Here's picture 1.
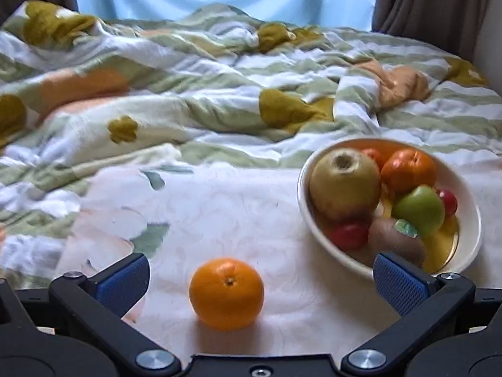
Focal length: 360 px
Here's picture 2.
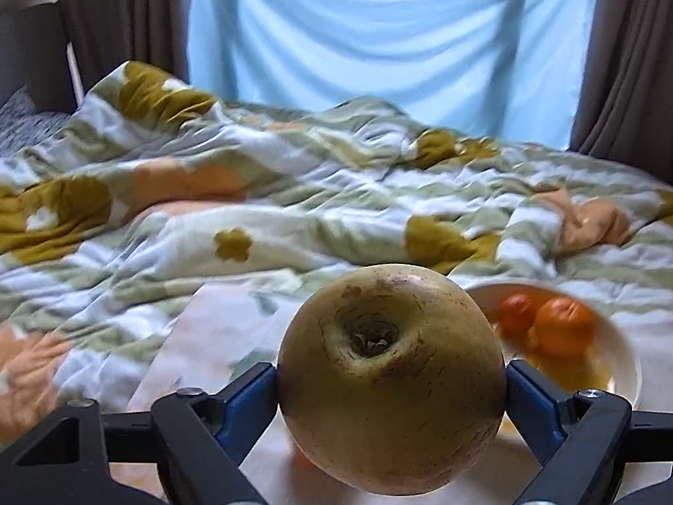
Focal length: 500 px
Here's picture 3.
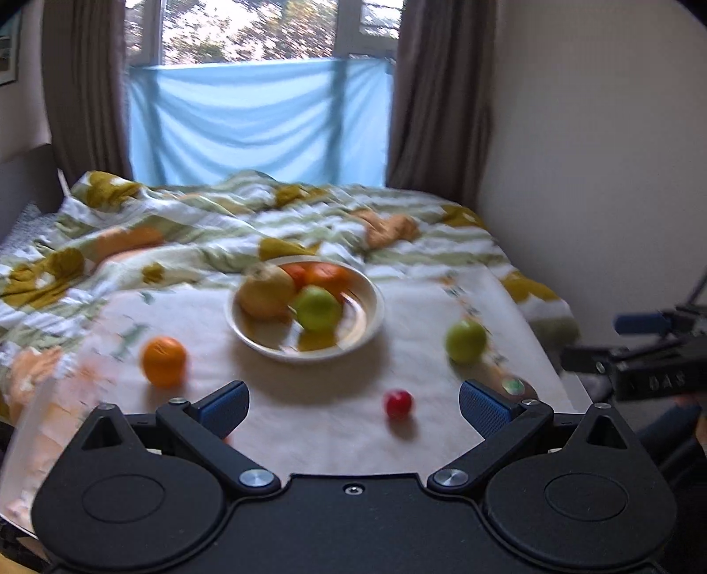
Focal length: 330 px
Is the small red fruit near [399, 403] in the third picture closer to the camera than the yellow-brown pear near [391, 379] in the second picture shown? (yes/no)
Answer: No
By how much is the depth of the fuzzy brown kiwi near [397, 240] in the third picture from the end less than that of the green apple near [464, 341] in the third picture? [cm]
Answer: 9 centimeters
